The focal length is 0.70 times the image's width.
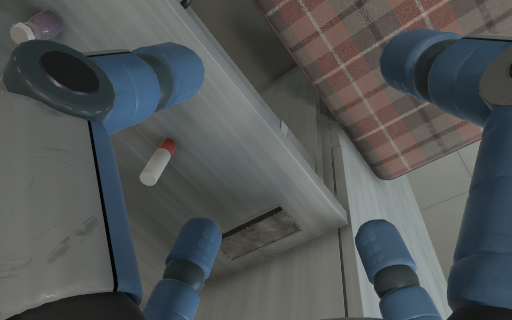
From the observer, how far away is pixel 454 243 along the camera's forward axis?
4.850 feet

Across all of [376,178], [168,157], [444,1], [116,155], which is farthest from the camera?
[376,178]

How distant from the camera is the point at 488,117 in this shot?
7.2 cm

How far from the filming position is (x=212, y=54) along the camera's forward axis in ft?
1.26

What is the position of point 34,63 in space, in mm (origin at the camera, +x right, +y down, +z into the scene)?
(-44, -19, 71)

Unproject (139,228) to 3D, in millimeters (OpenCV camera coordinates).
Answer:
(-176, 104, 544)

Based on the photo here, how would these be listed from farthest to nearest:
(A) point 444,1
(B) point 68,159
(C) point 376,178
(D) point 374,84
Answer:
(C) point 376,178 > (D) point 374,84 > (A) point 444,1 > (B) point 68,159

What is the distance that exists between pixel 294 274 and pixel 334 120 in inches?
14.52

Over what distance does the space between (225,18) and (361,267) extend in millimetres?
893

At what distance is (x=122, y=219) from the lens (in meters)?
0.06

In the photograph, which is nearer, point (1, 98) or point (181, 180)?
point (1, 98)

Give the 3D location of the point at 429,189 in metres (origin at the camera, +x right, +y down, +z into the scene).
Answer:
(0.649, 0.110, 1.347)

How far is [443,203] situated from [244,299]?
113.3 centimetres

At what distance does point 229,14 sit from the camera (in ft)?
3.57

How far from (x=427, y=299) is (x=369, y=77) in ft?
1.87

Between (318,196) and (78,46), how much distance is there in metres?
0.33

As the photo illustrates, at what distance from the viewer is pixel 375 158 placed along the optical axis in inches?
29.48

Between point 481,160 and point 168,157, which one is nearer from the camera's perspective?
point 481,160

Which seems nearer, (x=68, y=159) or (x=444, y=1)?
(x=68, y=159)

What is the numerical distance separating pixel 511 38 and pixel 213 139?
1.231 ft

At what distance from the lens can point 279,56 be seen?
1.14 metres

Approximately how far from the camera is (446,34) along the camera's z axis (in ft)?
0.35

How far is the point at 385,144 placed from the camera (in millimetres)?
726
